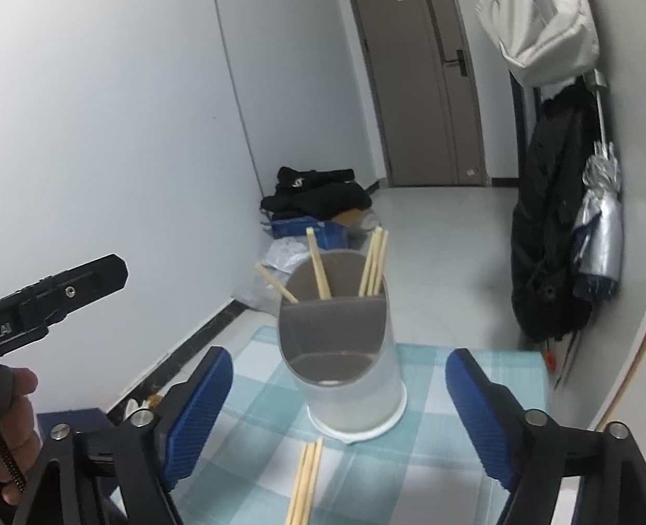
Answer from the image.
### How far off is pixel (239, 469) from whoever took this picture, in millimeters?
296 millimeters

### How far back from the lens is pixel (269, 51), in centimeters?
143.9 centimeters

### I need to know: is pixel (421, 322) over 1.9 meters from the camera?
no

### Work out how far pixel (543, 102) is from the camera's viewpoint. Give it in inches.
14.8 inches

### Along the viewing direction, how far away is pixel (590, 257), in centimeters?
31.9 centimeters

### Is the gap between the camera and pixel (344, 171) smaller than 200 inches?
yes

